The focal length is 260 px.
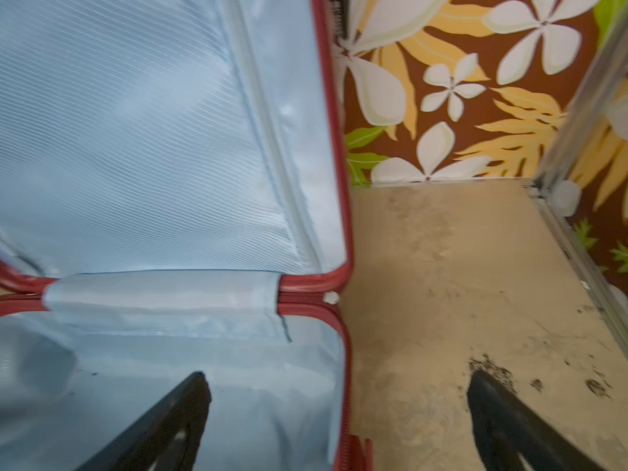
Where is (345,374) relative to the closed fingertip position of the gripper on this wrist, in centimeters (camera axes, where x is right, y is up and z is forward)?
(1.7, -5.1, 11.2)

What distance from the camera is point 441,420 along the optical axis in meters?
0.27

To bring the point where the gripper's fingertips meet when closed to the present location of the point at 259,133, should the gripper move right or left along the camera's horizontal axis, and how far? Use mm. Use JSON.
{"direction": "left", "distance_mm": 44}

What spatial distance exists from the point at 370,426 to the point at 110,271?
0.33m

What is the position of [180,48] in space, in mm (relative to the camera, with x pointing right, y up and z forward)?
(-76, 101, 159)

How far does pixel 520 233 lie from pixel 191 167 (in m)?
0.47

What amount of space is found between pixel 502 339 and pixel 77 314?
1.606 feet

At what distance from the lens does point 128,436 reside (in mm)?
70

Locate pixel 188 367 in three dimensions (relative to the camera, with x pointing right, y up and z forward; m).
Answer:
(-0.153, -0.152, 0.343)

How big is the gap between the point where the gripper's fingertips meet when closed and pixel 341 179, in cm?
12.5

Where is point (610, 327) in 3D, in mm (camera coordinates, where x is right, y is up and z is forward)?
(364, -105, 293)

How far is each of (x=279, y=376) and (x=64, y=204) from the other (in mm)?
267

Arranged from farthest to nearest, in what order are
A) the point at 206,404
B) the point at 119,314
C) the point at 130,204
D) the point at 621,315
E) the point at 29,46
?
the point at 621,315 > the point at 119,314 > the point at 130,204 > the point at 29,46 > the point at 206,404

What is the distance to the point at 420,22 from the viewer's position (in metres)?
0.36

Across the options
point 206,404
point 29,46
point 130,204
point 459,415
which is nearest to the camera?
point 206,404

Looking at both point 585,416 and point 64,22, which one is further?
point 585,416

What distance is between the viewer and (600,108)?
1.214ft

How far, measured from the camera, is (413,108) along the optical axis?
44.1cm

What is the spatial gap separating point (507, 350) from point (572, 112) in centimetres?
38.4

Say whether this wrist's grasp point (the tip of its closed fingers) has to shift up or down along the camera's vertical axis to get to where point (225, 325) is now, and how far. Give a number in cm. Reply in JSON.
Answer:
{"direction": "down", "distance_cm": 3.8}

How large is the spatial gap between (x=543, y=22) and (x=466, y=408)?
47.6 cm

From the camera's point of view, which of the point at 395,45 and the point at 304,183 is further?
the point at 395,45

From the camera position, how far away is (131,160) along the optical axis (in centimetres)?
21.5

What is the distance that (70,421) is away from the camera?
347 millimetres

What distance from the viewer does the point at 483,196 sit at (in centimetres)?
46.1

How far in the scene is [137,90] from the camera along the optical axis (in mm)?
180

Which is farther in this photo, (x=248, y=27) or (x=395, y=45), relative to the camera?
(x=395, y=45)
